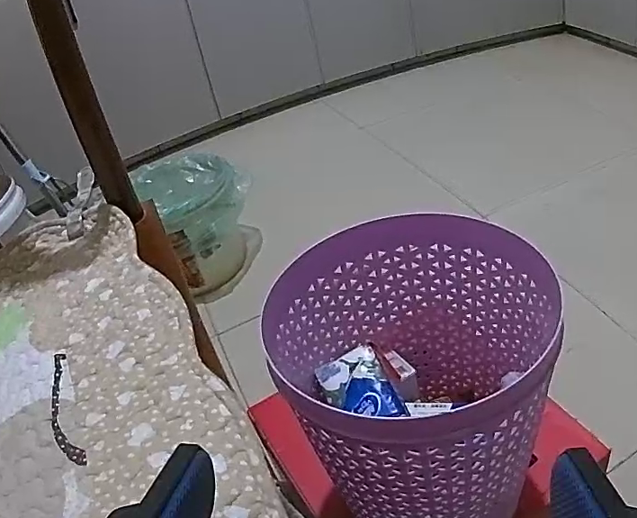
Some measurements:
Find out if the spot at (165, 402) is farther than 410 millimeters from the camera
1. Yes
2. No
Answer: 2
what is distance between the spot at (560, 31) and the small red carton located at (395, 365)
1. 3463 millimeters
2. 2171 millimeters
Answer: 2
The spot at (542, 176) is how far from the spot at (268, 232)?
1. 658 millimeters
2. 353 millimeters
3. 2277 millimeters
4. 1224 millimeters
Answer: 1
How far is the spot at (378, 445) from me, looking through this camera?
1. 192 millimeters
2. 306 millimeters
3. 489 millimeters
Answer: 2
For this image, determine the depth of the spot at (560, 31).
1. 2091 millimeters
2. 3371 millimeters
Answer: 1
In terms of distance to the camera, which is greater: the small red carton located at (395, 365) or the spot at (268, 232)?
1. the spot at (268, 232)
2. the small red carton located at (395, 365)
Answer: 1
Next: the spot at (542, 176) or the spot at (139, 431), which is closer to the camera?
1. the spot at (139, 431)
2. the spot at (542, 176)
Answer: 1
